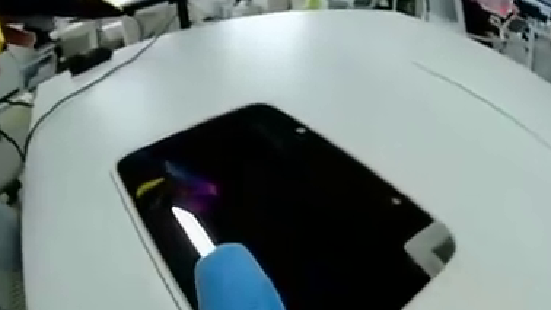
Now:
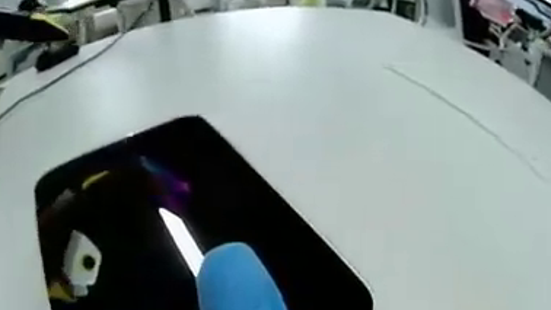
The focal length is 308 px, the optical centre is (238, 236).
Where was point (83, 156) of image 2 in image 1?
[156, 138]
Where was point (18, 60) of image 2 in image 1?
[30, 74]
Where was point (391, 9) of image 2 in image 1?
[392, 7]
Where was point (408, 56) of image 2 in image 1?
[422, 51]
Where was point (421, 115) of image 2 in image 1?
[444, 101]
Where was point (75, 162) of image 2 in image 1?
[148, 143]
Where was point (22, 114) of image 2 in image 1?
[68, 110]
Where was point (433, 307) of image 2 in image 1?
[483, 243]
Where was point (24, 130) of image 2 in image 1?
[76, 122]
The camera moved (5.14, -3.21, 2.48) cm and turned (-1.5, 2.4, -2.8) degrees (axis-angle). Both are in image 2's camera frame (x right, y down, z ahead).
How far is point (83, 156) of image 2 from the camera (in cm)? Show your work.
Match in image 1: (156, 138)
Lens distortion: too large to triangulate
Depth by eye ≈ 23.5 cm
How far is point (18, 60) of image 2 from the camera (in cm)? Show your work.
Match in image 1: (30, 74)
Lens distortion: too large to triangulate
Depth by eye ≈ 155.3 cm
